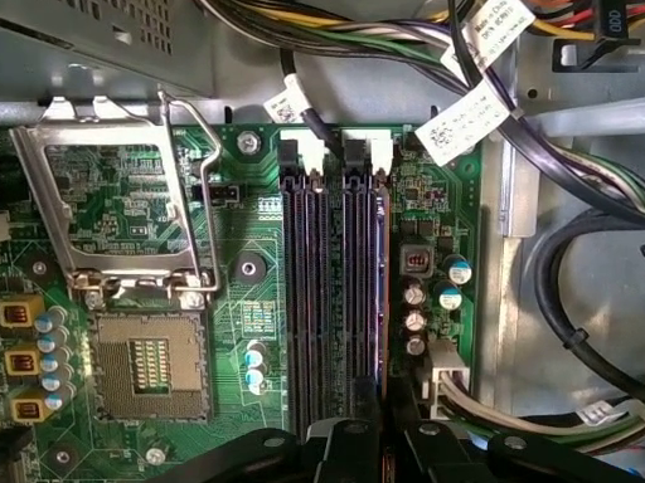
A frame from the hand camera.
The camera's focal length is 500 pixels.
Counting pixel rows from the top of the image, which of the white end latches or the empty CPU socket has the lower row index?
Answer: the white end latches
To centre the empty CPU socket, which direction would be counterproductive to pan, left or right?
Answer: right
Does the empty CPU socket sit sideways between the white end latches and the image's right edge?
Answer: no
